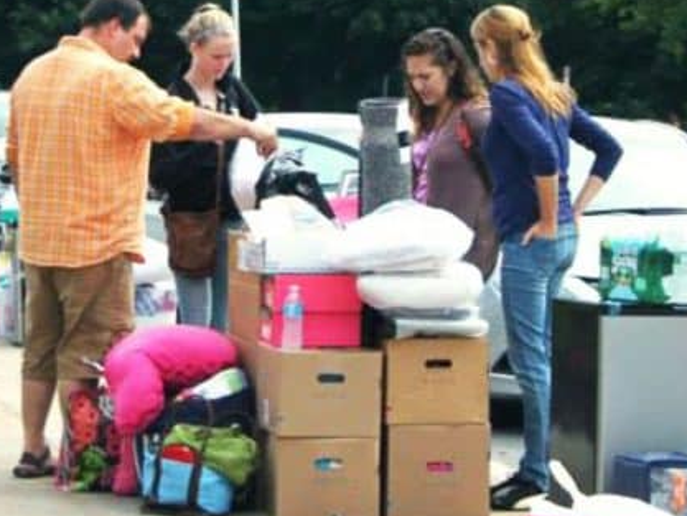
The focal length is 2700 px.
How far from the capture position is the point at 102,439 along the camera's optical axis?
1011cm

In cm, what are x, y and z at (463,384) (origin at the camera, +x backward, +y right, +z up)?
(-960, 43, -45)

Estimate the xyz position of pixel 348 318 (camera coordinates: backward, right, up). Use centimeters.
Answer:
(-954, 2, -21)

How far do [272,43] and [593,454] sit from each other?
5986 centimetres

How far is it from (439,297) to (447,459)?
2.04 feet

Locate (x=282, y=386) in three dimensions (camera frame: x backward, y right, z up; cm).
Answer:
(-936, -21, -45)

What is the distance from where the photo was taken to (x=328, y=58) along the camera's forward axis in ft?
225

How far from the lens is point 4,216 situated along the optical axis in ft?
53.8

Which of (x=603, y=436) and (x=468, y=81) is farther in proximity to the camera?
(x=468, y=81)

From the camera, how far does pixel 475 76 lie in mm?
10335

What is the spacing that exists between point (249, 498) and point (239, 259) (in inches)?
34.6

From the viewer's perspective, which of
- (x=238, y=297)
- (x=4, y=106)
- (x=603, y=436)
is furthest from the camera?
(x=4, y=106)

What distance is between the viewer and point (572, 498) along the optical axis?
7.43 m

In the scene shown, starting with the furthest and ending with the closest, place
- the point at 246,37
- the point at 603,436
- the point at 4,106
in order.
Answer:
1. the point at 246,37
2. the point at 4,106
3. the point at 603,436

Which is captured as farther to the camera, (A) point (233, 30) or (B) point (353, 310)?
(A) point (233, 30)

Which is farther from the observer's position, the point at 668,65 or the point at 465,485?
the point at 668,65

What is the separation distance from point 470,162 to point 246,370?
3.82ft

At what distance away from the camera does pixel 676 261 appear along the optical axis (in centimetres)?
867

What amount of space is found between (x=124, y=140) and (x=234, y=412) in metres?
1.09

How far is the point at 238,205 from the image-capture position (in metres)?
10.8

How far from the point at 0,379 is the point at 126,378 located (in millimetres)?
4628

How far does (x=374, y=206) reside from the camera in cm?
1090

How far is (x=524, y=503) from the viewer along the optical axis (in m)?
9.98
